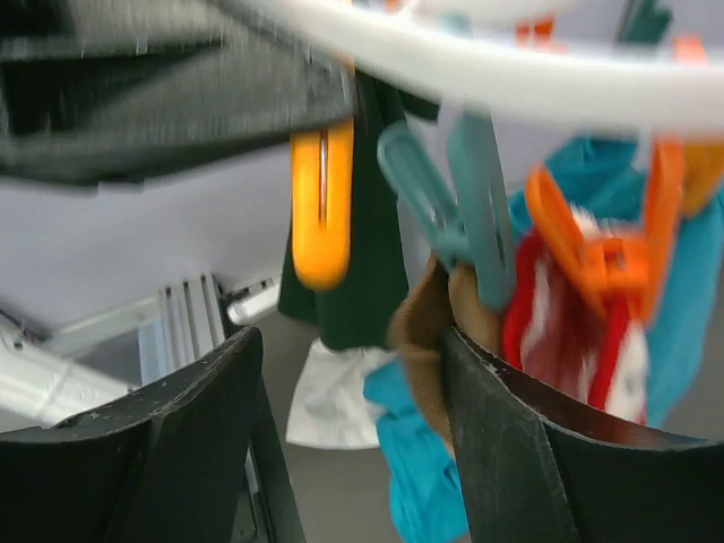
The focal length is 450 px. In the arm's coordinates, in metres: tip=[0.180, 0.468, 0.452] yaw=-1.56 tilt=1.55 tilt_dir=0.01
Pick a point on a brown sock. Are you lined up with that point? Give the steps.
Brown sock: pixel (421, 328)
Spot straight below the gripper: (350, 335)
Error right in the image ≈ 0.023 m
Error up in the image ≈ -0.005 m
Image right, in the arm's axes = (cos(yaw), sin(yaw)) = (cos(-1.56), sin(-1.56)) = (0.011, -1.000)
Image up, in the arm's axes = (-sin(yaw), cos(yaw)) = (1.000, 0.011)
Move = error right * image right + error up * image up = 0.023 * (0.011, -1.000) + (-0.005) * (1.000, 0.011) = (-0.005, -0.023) m
Goal = tip + move = (0.180, 0.468) + (-0.005, -0.023) = (0.175, 0.445) m
Distance to move = sqrt((-0.005)^2 + (-0.023)^2) = 0.024 m
Lined up (within 0.02 m)? 0.024 >= 0.02, so no
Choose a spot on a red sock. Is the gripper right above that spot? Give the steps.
Red sock: pixel (560, 328)
Spot straight below the gripper: (350, 335)
Error right in the image ≈ 0.062 m
Error up in the image ≈ -0.012 m
Image right, in the arm's axes = (cos(yaw), sin(yaw)) = (cos(-1.56), sin(-1.56)) = (0.011, -1.000)
Image up, in the arm's axes = (-sin(yaw), cos(yaw)) = (1.000, 0.011)
Move = error right * image right + error up * image up = 0.062 * (0.011, -1.000) + (-0.012) * (1.000, 0.011) = (-0.011, -0.062) m
Goal = tip + move = (0.180, 0.468) + (-0.011, -0.062) = (0.169, 0.406) m
Distance to move = sqrt((-0.011)^2 + (-0.062)^2) = 0.063 m
Lined up (within 0.02 m)? 0.063 >= 0.02, so no
